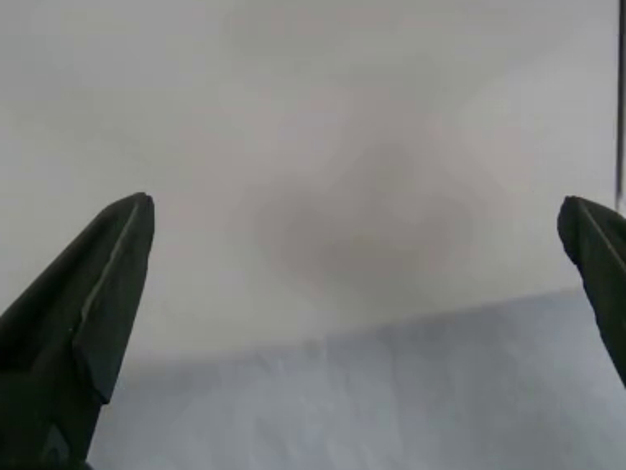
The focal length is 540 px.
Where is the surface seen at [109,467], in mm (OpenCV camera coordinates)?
(-345, 394, 924)

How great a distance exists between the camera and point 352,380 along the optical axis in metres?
0.766

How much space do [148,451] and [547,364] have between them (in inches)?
25.60

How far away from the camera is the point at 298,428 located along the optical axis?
2.572 feet

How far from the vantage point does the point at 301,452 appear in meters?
0.767

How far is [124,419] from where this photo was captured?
959mm

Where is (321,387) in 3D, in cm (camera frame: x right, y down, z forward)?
(1.2, 22.1, 78.9)

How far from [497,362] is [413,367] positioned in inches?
4.38

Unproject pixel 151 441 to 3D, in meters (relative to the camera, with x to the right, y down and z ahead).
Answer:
(-0.270, 0.346, 0.913)

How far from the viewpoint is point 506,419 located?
640 millimetres

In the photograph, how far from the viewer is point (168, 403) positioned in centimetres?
92.6

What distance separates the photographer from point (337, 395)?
77.0cm

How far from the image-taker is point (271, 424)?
80.9cm

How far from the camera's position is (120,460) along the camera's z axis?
3.052ft
